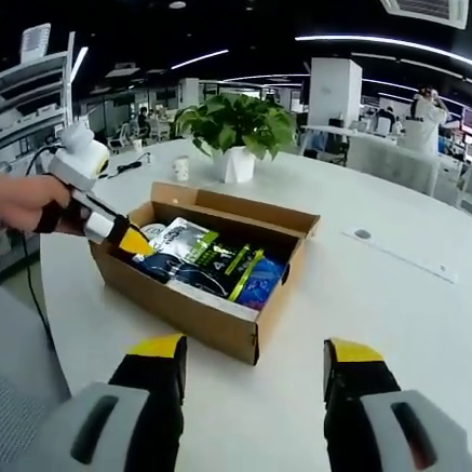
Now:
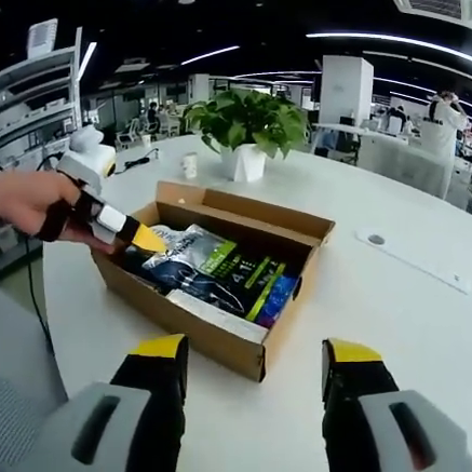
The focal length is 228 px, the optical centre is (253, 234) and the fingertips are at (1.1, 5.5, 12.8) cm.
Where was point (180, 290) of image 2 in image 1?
[173, 278]
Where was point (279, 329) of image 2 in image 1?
[269, 312]
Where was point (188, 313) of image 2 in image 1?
[188, 298]
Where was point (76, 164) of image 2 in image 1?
[67, 168]
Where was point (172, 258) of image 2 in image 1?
[159, 251]
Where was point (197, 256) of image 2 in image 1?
[182, 247]
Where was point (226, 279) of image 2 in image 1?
[208, 267]
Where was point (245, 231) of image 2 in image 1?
[235, 225]
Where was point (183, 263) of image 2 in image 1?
[169, 254]
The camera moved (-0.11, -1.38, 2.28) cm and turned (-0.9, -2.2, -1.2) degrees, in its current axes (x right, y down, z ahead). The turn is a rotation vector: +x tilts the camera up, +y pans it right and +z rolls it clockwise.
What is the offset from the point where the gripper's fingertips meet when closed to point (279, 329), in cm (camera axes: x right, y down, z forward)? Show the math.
Match in image 1: (269, 312)
Lens distortion: too large to triangulate
Estimated depth ≈ 20.6 cm
Right of the camera ≈ 2.5 cm
Down from the camera ≈ 9.3 cm
Offset = (right, down, depth) - fingertips = (2.5, 9.3, 20.6) - (1.1, 5.5, 12.8) = (1.4, 3.8, 7.8) cm
Is that point where the fingertips would close? no
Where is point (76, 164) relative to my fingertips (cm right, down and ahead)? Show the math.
Match in image 1: (67, 168)
Lens distortion: too large to triangulate
Estimated depth ≈ 19.6 cm
Right of the camera ≈ -20.6 cm
Down from the camera ≈ -8.1 cm
Offset = (right, down, depth) - fingertips = (-20.6, -8.1, 19.6) - (1.1, 5.5, 12.8) = (-21.7, -13.6, 6.8) cm
Is that point where the fingertips would close? no
